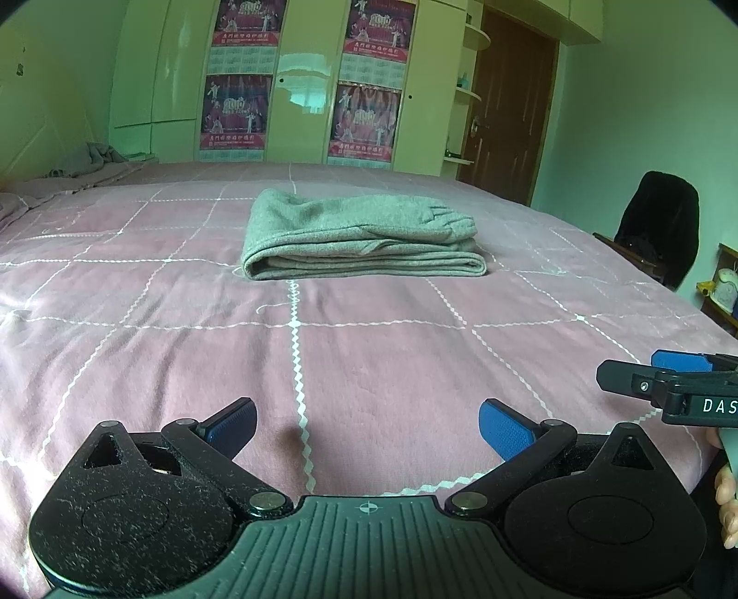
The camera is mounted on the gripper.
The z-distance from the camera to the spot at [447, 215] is 0.44 meters.
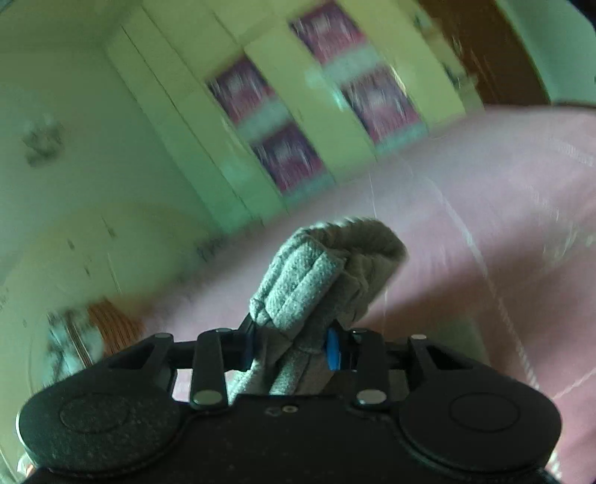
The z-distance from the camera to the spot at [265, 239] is 1.11 meters.
